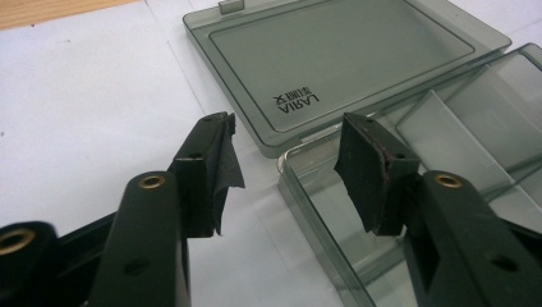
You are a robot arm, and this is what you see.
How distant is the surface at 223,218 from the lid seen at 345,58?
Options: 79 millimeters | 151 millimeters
151 millimeters
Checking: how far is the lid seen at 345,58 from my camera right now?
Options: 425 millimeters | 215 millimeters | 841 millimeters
215 millimeters
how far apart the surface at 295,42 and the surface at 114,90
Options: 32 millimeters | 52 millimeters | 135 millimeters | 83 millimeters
135 millimeters
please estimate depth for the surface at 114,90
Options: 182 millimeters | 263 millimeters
182 millimeters
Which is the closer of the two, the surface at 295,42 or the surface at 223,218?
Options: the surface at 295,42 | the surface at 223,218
the surface at 223,218
